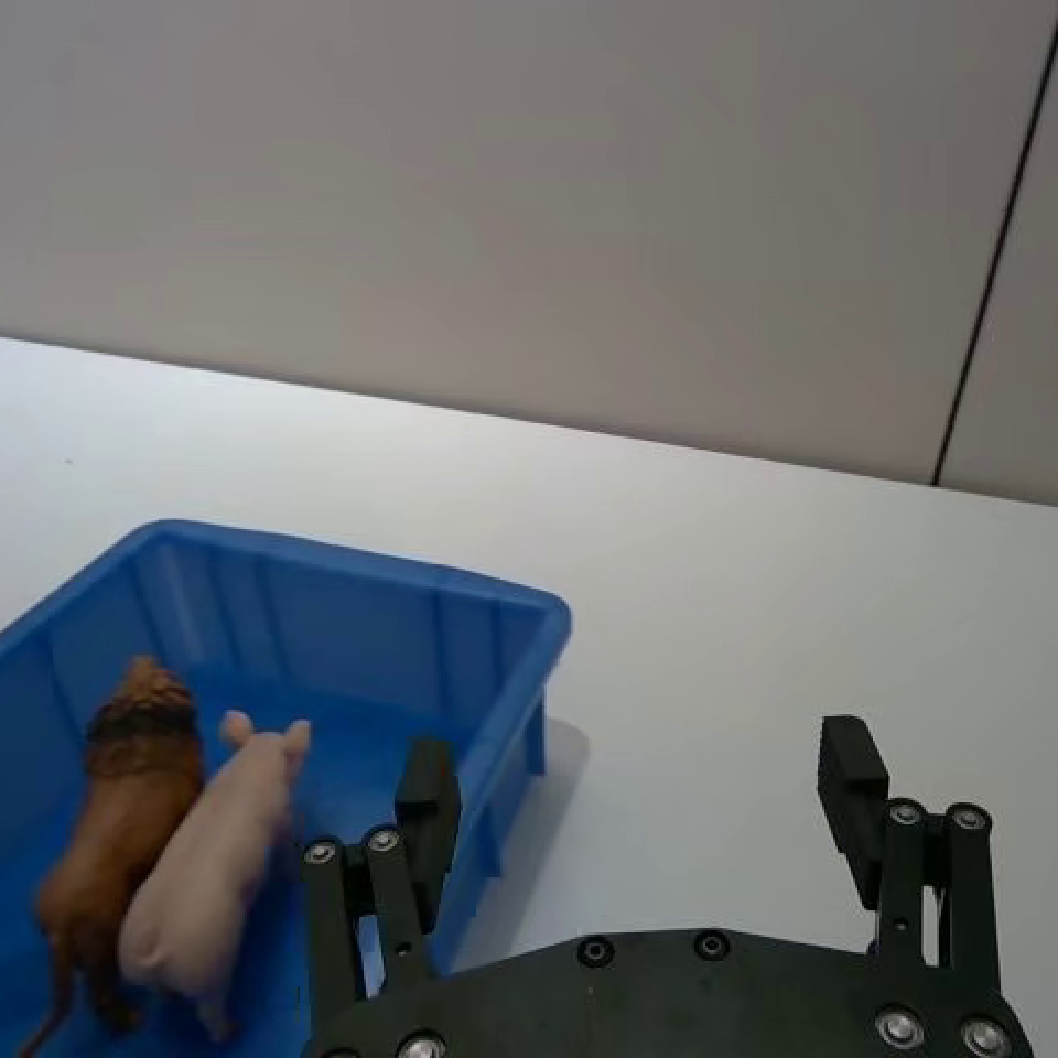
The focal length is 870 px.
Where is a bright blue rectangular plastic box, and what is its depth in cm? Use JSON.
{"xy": [380, 649], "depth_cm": 33.7}
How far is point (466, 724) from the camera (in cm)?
34.5
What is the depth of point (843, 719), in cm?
17.1
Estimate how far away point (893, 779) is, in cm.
34.1
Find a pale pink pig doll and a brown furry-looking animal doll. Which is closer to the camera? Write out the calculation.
Pale pink pig doll: pixel (179, 942), depth ≈ 22.4 cm
Brown furry-looking animal doll: pixel (144, 765), depth ≈ 26.0 cm
Compare the depths: 22.4 < 26.0
Answer: pale pink pig doll
